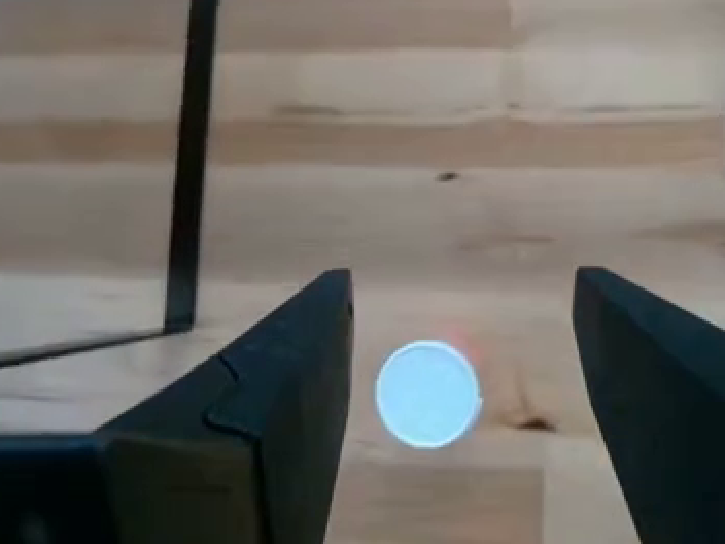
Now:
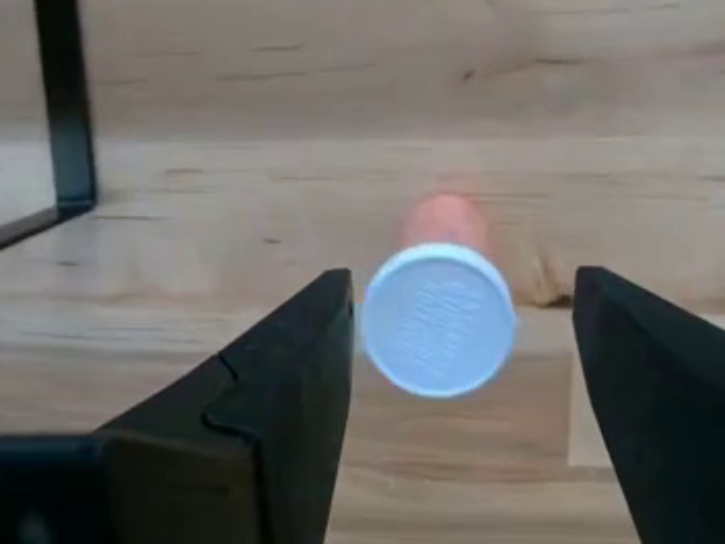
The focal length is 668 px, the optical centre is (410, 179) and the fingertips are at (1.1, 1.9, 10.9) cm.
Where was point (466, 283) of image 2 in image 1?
[450, 366]
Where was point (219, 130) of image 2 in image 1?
[288, 278]
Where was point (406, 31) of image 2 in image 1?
[423, 215]
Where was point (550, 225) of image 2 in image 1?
[521, 360]
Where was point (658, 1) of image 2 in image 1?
[598, 200]
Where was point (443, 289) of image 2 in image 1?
[433, 370]
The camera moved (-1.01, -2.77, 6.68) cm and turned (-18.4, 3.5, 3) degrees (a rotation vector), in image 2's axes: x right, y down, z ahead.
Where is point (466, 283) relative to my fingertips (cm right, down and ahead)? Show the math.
In image 1: (450, 366)
Lens distortion: small
Without the rotation = (450, 366) rotated by (18.4, -3.5, -3) degrees = (412, 145)
Parallax in y = 145 - 283 = -138 px
Pixels from centre = 145 - 179 = -34 px
Depth = (focal length * move down - pixels from centre * move ahead) / parallax = (668 * (-2.77) - (-34) * 6.68) / (-138) = (-1850.36 - (-227.12)) / (-138) = -1623.24 / (-138) = 11.8 cm
Right of the camera = (x - centre x) * depth / focal length = (466 - 410) * 11.8 / 668 = 1.0 cm
Down from the camera = (y - centre y) * depth / focal length = (283 - 179) * 11.8 / 668 = 1.8 cm
Offset = (right, down, depth) - fingertips = (1.0, 1.8, 11.8) - (1.1, 1.9, 10.9) = (-0.1, -0.1, 0.9) cm
Between the fingers? maybe
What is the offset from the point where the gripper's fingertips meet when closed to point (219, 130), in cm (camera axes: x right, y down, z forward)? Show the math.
In image 1: (288, 278)
Lens distortion: small
Without the rotation = (288, 278) rotated by (18.4, -3.5, -3) degrees = (244, 69)
Parallax in y = 69 - 130 = -61 px
Pixels from centre = 69 - 179 = -110 px
Depth = (focal length * move down - pixels from centre * move ahead) / parallax = (668 * (-2.77) - (-110) * 6.68) / (-61) = (-1850.36 - (-734.8)) / (-61) = -1115.56 / (-61) = 18.3 cm
Right of the camera = (x - centre x) * depth / focal length = (219 - 410) * 18.3 / 668 = -5.2 cm
Down from the camera = (y - centre y) * depth / focal length = (130 - 179) * 18.3 / 668 = -1.3 cm
Offset = (right, down, depth) - fingertips = (-5.2, -1.3, 18.3) - (1.1, 1.9, 10.9) = (-6.3, -3.2, 7.4) cm
Between the fingers? no
